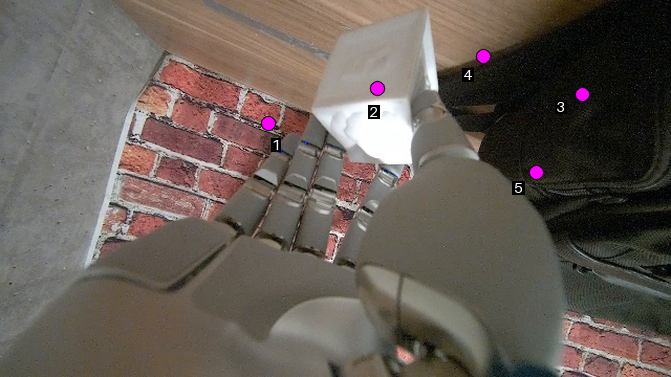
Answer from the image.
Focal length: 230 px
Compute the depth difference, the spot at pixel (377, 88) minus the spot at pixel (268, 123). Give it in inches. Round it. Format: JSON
{"value_in": -19}

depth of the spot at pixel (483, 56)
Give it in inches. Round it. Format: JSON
{"value_in": 9}

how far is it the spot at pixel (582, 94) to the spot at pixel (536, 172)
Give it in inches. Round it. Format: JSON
{"value_in": 2}

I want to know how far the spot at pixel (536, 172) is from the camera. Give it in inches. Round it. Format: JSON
{"value_in": 7}

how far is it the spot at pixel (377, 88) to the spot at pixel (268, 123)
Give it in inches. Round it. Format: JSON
{"value_in": 21}

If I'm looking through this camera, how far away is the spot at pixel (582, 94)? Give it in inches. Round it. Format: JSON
{"value_in": 6}

